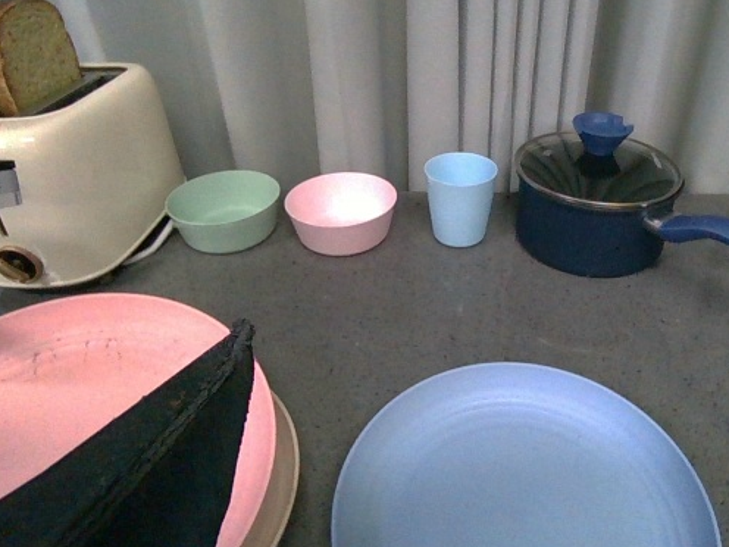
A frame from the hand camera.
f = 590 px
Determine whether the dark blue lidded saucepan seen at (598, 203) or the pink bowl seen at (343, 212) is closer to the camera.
The dark blue lidded saucepan, I think.
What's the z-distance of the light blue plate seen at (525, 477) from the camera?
37.8 centimeters from the camera.
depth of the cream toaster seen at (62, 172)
The depth is 48.8 centimeters.
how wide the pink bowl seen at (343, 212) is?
Roughly 11.1 centimeters.
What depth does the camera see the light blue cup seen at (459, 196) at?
That's 57.7 centimeters.
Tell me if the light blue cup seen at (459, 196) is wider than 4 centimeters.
Yes.
